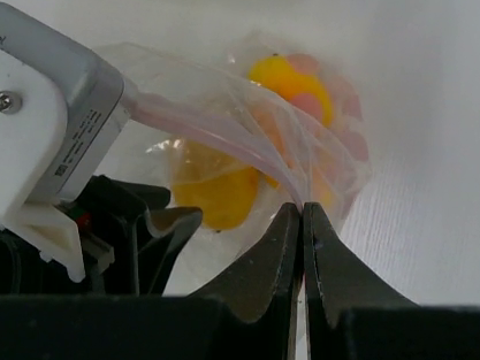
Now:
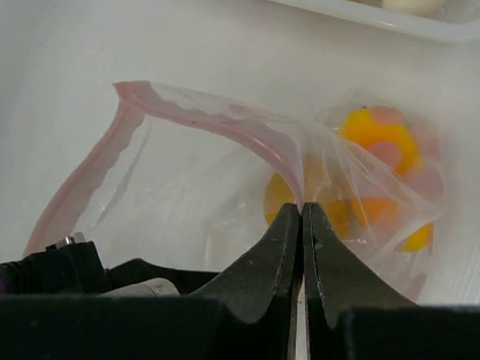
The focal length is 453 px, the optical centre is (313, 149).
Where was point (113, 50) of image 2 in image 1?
out of view
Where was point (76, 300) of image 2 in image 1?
on the gripper
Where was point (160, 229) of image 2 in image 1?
hidden
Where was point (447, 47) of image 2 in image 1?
out of view
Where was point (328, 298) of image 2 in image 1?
on the gripper
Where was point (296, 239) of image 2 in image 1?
on the gripper
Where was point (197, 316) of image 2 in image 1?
on the gripper
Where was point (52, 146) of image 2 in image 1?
out of view
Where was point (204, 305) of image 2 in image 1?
on the gripper
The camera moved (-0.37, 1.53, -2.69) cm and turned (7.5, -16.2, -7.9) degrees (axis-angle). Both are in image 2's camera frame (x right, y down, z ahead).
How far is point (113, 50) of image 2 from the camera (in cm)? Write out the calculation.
In image 1: out of view, so can't triangulate
Depth by eye ≈ 47.4 cm
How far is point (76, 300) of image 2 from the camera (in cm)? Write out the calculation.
In image 1: it moves with the camera, so can't triangulate
Depth by eye ≈ 3.4 cm
